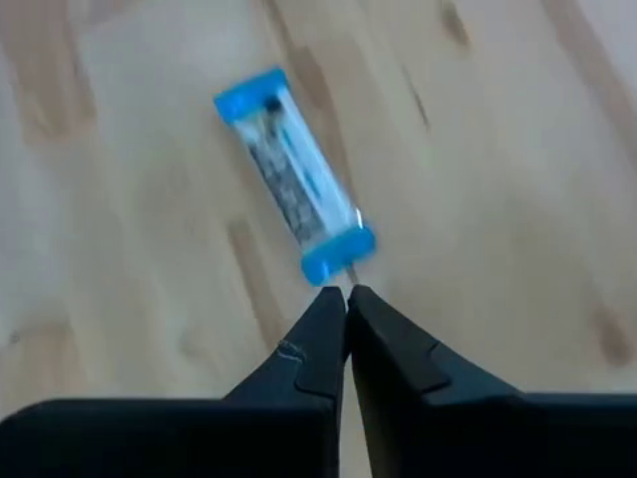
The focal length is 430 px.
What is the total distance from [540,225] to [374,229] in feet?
0.212

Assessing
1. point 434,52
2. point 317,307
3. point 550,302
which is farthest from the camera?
point 434,52

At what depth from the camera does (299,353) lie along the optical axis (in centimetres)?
7.1

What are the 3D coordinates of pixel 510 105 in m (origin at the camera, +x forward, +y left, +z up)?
(0.178, -0.079, 0.055)

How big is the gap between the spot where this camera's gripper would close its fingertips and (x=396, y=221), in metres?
0.079

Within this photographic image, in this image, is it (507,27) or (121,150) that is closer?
(507,27)

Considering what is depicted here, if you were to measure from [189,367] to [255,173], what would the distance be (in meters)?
0.090

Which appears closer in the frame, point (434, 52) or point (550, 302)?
point (550, 302)

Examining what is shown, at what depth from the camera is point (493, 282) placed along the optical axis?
0.559ft

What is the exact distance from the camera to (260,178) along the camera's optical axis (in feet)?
0.635

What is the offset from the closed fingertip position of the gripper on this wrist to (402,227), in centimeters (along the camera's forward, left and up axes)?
(7.0, -2.6, 2.2)

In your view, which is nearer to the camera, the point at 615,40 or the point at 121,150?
the point at 615,40

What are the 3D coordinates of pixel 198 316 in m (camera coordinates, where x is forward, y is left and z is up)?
(0.190, 0.053, -0.034)

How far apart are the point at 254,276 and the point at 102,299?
0.244 ft

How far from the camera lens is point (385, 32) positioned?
19.2 centimetres

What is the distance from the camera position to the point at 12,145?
0.221 meters

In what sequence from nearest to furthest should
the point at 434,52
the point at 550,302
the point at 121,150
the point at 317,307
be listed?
the point at 317,307, the point at 550,302, the point at 434,52, the point at 121,150

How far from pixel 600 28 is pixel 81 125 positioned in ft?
0.787

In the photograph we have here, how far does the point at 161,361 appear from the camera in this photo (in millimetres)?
190

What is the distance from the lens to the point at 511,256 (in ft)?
0.559

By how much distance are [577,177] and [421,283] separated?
7.4 centimetres

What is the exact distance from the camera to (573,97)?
6.85 inches

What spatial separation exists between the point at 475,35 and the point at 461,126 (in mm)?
42

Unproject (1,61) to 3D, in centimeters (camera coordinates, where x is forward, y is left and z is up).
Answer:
(23.0, 17.2, 9.6)

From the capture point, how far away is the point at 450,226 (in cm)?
17.6

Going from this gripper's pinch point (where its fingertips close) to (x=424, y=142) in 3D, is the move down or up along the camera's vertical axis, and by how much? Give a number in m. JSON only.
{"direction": "up", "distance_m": 0.058}

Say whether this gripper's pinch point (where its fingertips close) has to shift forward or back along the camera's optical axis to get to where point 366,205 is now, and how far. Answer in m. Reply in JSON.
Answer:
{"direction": "forward", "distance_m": 0.074}
